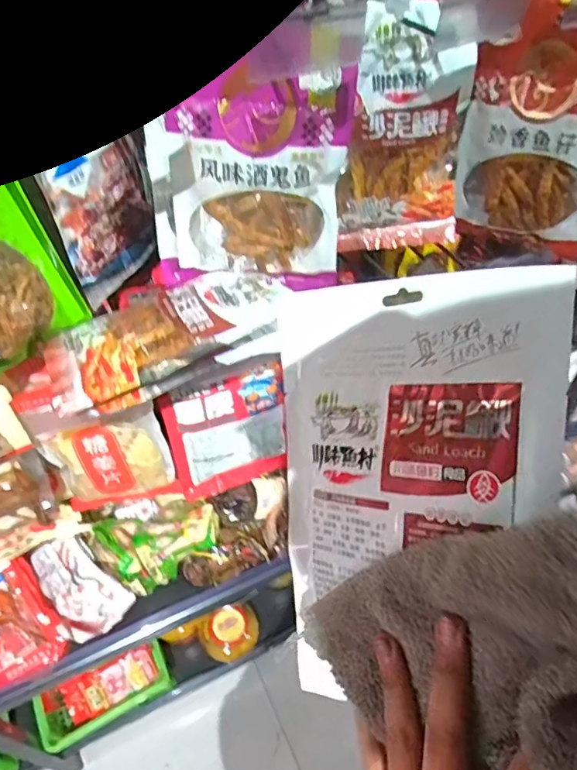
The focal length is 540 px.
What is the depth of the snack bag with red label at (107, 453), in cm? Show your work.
Opposite edges: (46, 459), (159, 421)
Real span ≈ 15.7 cm
Span in the image = √((159 - 46)² + (459 - 421)²) = 119 px
Depth = focal length × real span / span in the image = 540 × 15.7 / 119 = 71.2 cm
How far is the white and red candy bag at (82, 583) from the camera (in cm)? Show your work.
Opposite edges: (53, 540), (111, 629)
Real span ≈ 18.3 cm
Span in the image = √((111 - 53)² + (629 - 540)²) = 106 px
Depth = focal length × real span / span in the image = 540 × 18.3 / 106 = 93.2 cm
